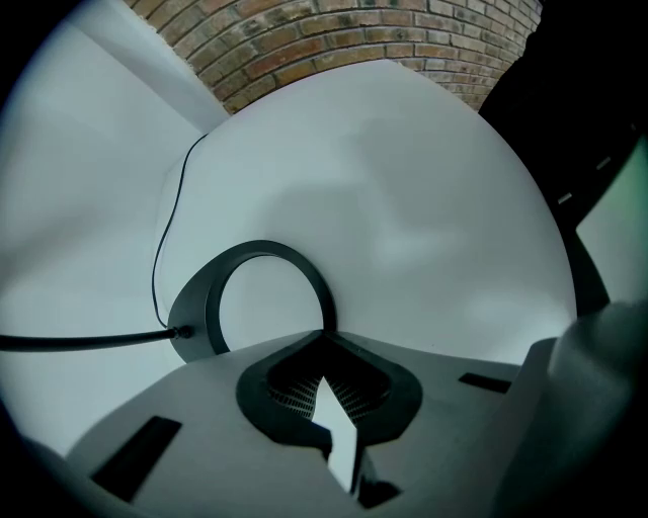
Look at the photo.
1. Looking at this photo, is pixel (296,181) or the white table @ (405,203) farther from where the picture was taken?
Pixel (296,181).
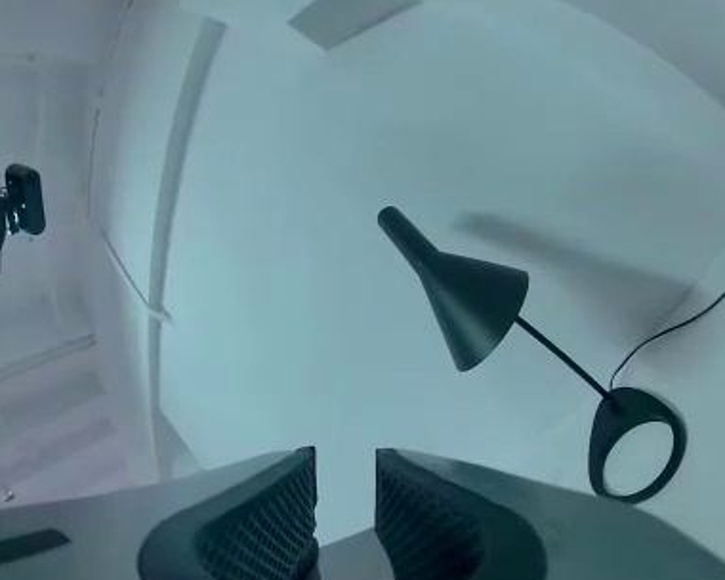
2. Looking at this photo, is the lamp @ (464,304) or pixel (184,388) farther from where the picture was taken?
Pixel (184,388).
